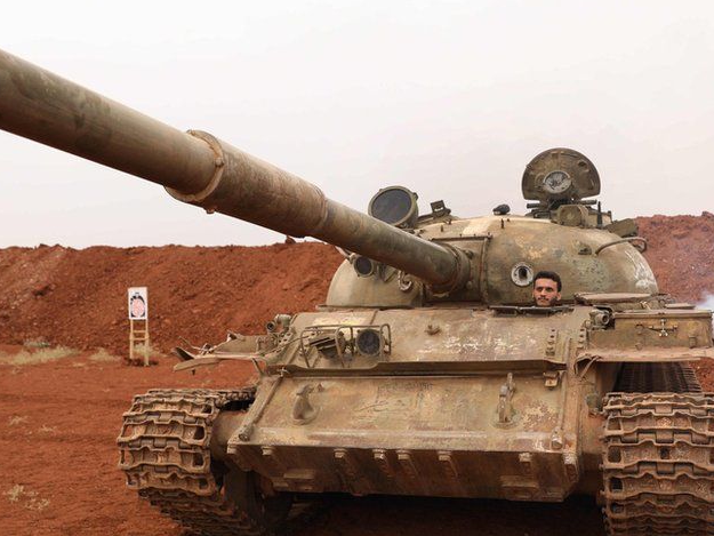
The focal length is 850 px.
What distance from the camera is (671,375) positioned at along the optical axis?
8057mm

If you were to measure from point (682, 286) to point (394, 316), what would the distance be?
19127 mm

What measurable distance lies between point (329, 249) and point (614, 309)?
23192 millimetres

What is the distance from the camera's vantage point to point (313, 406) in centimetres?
638

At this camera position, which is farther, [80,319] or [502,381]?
[80,319]

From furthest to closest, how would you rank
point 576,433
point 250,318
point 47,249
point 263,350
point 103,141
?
1. point 47,249
2. point 250,318
3. point 263,350
4. point 576,433
5. point 103,141

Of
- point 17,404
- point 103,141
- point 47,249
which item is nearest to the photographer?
point 103,141

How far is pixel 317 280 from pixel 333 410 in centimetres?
2202

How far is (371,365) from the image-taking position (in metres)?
6.53

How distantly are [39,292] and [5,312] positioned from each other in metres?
1.47

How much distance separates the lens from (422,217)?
906 cm

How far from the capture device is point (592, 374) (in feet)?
19.9

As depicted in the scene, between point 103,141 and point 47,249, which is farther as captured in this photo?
point 47,249

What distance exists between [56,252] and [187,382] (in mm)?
21138

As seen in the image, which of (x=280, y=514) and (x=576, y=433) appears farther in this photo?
(x=280, y=514)

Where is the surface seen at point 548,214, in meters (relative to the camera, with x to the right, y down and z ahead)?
(2.06, -0.58, 9.12)

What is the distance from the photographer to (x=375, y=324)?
695 cm

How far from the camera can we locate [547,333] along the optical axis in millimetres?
6363

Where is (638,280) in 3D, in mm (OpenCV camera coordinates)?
(2743, 123, 8258)

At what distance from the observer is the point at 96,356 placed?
24879 mm

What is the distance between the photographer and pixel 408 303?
7.72 meters

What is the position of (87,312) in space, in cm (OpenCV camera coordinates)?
(-1002, 166, 3174)

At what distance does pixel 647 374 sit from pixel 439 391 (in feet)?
8.58
